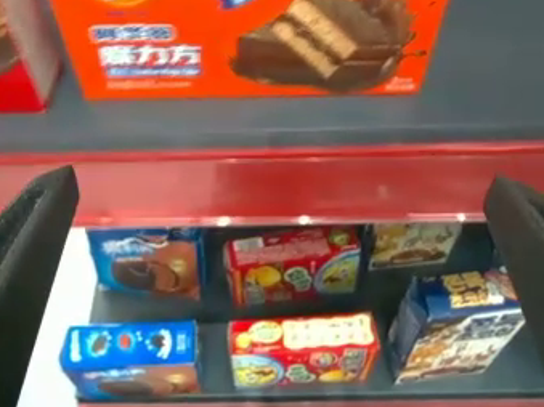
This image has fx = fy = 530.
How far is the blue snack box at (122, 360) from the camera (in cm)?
51.8
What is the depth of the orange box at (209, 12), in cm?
23.0
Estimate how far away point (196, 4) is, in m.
0.23
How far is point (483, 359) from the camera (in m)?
0.53
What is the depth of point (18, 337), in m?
0.10
